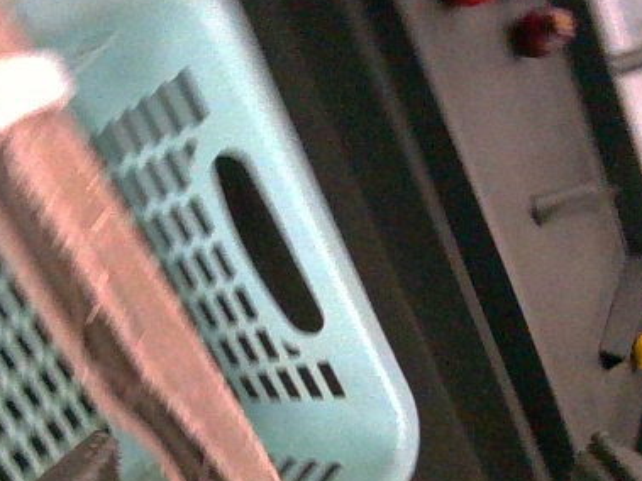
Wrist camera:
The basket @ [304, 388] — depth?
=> 40.1 cm
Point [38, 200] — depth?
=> 10.0 cm
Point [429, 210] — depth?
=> 72.7 cm
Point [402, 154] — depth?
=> 72.0 cm
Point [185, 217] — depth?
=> 38.7 cm
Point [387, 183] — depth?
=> 73.9 cm
